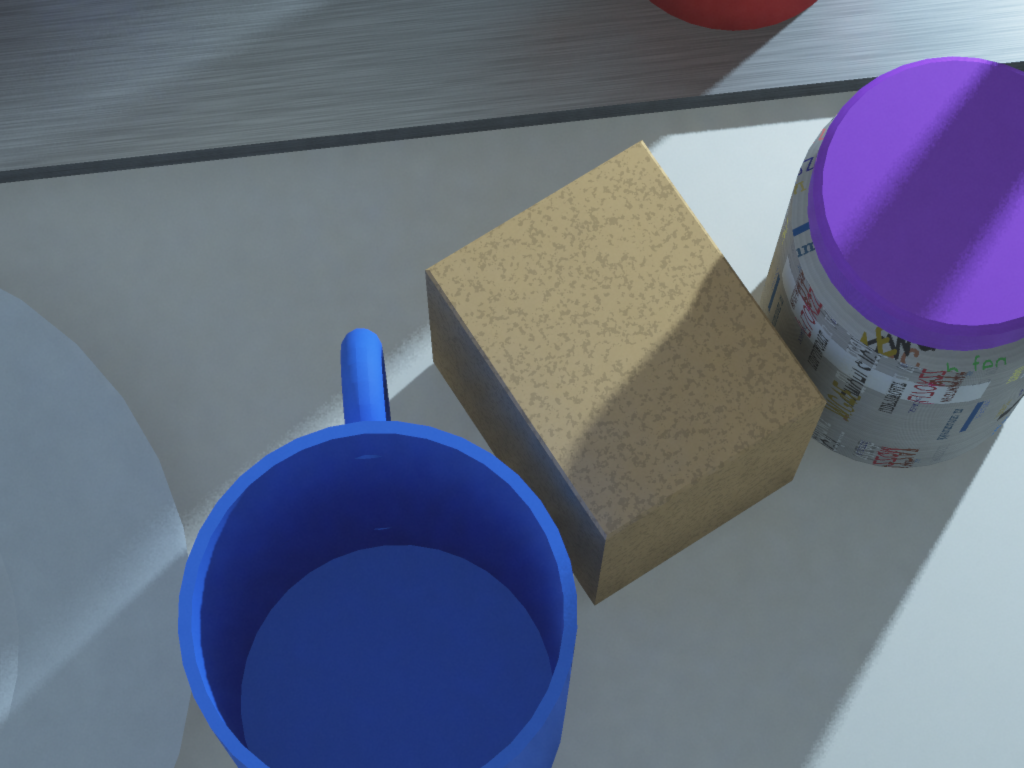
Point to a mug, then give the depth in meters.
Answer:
(379, 600), 0.674 meters

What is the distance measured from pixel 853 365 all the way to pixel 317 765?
17.6 centimetres

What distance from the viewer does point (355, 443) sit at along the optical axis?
1.900ft

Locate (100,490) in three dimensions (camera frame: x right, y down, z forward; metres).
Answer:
(-0.110, 0.028, 0.672)

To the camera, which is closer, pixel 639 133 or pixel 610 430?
pixel 610 430

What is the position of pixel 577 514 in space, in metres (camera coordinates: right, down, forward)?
(0.016, 0.032, 0.620)

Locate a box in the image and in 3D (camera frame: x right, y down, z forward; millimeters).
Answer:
[620, 369], at (27, -4, 616)

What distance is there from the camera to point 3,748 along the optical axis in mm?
662

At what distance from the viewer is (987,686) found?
67.2 centimetres

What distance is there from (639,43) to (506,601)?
0.165 meters

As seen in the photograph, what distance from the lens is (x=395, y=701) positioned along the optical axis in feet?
2.186

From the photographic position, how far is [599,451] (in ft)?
2.002

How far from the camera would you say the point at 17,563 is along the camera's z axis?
0.675 metres

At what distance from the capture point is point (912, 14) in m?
0.720

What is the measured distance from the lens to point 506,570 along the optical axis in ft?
2.152

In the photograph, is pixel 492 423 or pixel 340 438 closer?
pixel 340 438

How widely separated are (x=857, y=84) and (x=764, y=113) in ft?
0.091

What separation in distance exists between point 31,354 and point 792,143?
0.727ft

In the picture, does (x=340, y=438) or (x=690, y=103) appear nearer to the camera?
(x=340, y=438)
